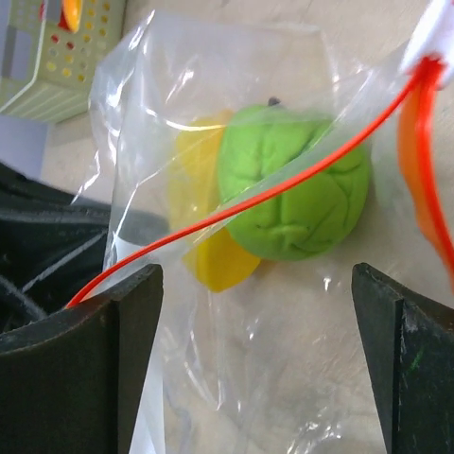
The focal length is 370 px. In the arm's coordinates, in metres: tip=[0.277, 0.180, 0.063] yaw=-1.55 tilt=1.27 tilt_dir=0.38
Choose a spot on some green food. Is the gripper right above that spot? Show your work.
Green food: at (287, 223)
Where the gripper would land: (338, 278)
Error right in the image ≈ 0.010 m, after correcting for the viewing angle (in raw pixels, the point is left of the landing spot)
Error up in the image ≈ 0.019 m
Image right, in the arm's axes = (cos(yaw), sin(yaw)) = (cos(-1.55), sin(-1.55)) = (0.021, -1.000)
Image up, in the arm's axes = (-sin(yaw), cos(yaw)) = (1.000, 0.021)
Move = error right × image right + error up × image up = 0.010 × (0.021, -1.000) + 0.019 × (1.000, 0.021) = (0.019, -0.010) m
New position = tip + move = (0.277, 0.180) + (0.019, -0.010) = (0.296, 0.170) m
Distance to move = √(0.019² + (-0.010)²) = 0.021 m
Lined up (within 0.02 m)? 0.021 ≥ 0.02, so no
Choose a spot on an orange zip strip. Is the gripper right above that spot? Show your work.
Orange zip strip: at (263, 199)
Where the gripper would land: (338, 278)
Error right in the image ≈ 0.015 m, after correcting for the viewing angle (in raw pixels, the point is left of the landing spot)
Error up in the image ≈ 0.025 m
Image right, in the arm's axes = (cos(yaw), sin(yaw)) = (cos(-1.55), sin(-1.55)) = (0.021, -1.000)
Image up, in the arm's axes = (-sin(yaw), cos(yaw)) = (1.000, 0.021)
Move = error right × image right + error up × image up = 0.015 × (0.021, -1.000) + 0.025 × (1.000, 0.021) = (0.025, -0.014) m
New position = tip + move = (0.277, 0.180) + (0.025, -0.014) = (0.302, 0.166) m
Distance to move = √(0.025² + (-0.014)²) = 0.029 m
Lined up (within 0.02 m)? 0.029 ≥ 0.02, so no
